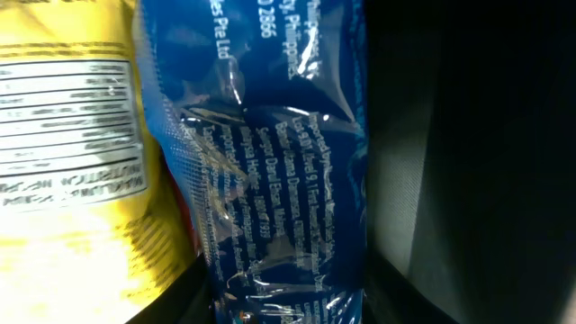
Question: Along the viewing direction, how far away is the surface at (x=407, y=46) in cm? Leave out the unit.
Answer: 11

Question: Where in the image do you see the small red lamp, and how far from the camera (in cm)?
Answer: No small red lamp visible.

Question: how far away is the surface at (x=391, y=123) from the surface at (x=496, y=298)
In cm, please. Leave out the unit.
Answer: 8

